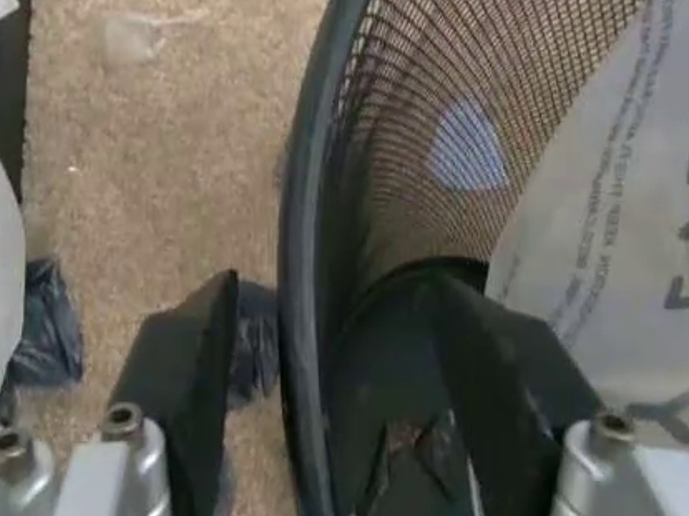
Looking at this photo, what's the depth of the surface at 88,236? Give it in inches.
14 inches.
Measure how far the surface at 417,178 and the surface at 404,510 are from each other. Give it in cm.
18 centimeters.
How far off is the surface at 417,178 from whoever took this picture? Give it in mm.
411 millimeters.
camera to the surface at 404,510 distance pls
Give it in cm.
35 centimeters.
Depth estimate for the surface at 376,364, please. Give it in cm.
37 centimeters.
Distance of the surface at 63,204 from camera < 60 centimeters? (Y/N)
Y.
